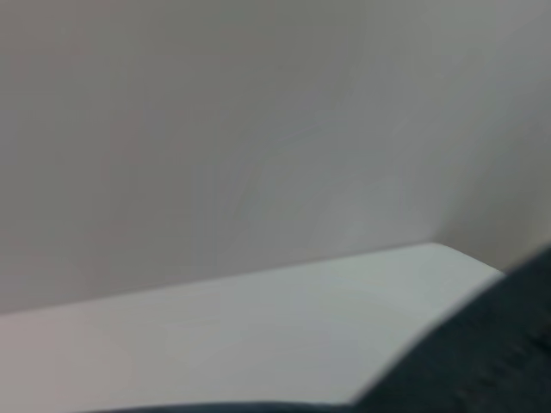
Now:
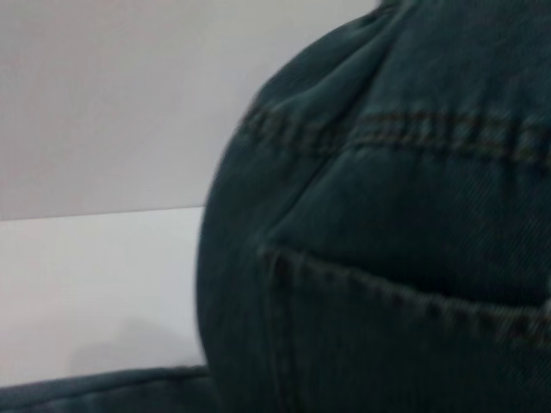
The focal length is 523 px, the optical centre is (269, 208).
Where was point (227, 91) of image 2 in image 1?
[398, 145]
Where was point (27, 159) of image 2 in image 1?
[244, 225]
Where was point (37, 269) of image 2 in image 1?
[265, 325]
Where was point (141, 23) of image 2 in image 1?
[337, 100]
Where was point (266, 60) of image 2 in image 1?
[432, 112]
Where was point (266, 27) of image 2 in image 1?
[435, 83]
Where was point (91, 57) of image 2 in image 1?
[298, 135]
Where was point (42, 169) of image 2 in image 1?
[253, 232]
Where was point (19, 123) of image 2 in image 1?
[243, 197]
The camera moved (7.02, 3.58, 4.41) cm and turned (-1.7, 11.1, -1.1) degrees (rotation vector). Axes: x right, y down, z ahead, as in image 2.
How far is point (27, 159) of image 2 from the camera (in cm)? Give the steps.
In image 1: (244, 225)
Lens distortion: small
With the camera's turn undone = (244, 225) rotated by (1.7, -11.1, 1.1) degrees = (140, 208)
Disparity in x = 140 − 27 = 113 px
Pixels from centre = 140 − 269 = -129 px
Depth = (focal length × move right − pixels from centre × move ahead) / disparity = (523 × 7.02 − (-129) × 4.41) / 113 = (3671.46 − (-568.89)) / 113 = 4240.35 / 113 = 37.5 cm
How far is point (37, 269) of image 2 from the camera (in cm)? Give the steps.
In image 1: (265, 325)
Lens distortion: small
With the camera's turn undone = (265, 325) rotated by (1.7, -11.1, 1.1) degrees = (160, 310)
Disparity in x = 160 − 37 = 123 px
Pixels from centre = 160 − 269 = -109 px
Depth = (focal length × move right − pixels from centre × move ahead) / disparity = (523 × 7.02 − (-109) × 4.41) / 123 = (3671.46 − (-480.69)) / 123 = 4152.15 / 123 = 33.8 cm
